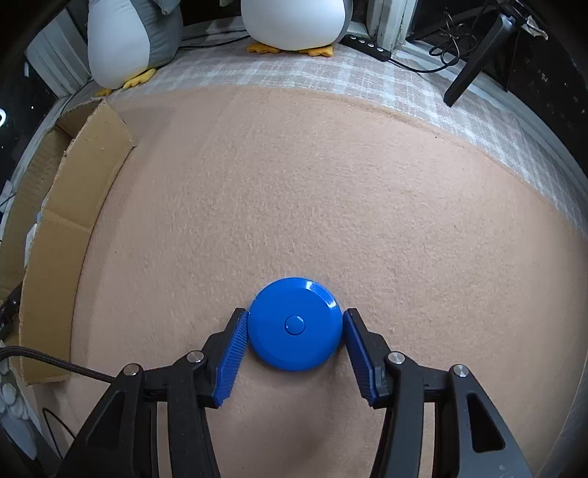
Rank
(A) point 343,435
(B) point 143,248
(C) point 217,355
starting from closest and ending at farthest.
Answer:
(C) point 217,355 → (A) point 343,435 → (B) point 143,248

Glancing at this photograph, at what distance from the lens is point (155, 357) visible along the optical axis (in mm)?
121

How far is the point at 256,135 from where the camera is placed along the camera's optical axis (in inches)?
6.14

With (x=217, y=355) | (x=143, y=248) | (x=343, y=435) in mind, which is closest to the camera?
(x=217, y=355)

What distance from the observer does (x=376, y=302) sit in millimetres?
126

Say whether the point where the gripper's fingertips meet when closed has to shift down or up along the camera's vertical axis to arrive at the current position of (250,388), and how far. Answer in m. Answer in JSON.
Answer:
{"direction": "down", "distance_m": 0.043}

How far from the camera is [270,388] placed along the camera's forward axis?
0.12m

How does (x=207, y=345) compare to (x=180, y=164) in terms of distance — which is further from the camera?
(x=180, y=164)

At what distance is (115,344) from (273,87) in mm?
257

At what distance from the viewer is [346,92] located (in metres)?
0.17

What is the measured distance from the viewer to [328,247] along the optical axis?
5.29 inches

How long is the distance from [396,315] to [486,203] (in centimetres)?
13.0

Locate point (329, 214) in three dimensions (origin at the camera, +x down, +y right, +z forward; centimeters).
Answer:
(-2.5, 2.1, 13.9)

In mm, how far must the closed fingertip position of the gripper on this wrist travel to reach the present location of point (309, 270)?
29

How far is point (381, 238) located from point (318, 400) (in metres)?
0.11

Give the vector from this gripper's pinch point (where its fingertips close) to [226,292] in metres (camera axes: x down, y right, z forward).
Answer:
(-0.014, -0.042, 0.001)

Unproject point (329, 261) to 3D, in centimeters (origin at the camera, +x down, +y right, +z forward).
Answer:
(0.4, 2.0, 13.3)

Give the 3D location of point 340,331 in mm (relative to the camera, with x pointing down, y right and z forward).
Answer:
(39, 24, 111)

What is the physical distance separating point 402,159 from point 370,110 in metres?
0.06

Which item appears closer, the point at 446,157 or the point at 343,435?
the point at 343,435

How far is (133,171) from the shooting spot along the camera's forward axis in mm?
156

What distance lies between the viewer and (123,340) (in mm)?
124

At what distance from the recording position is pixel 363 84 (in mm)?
173

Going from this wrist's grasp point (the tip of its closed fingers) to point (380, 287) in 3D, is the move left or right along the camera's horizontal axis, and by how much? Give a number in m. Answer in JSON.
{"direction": "right", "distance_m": 0.050}

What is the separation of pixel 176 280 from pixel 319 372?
105 mm

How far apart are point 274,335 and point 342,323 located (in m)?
0.04
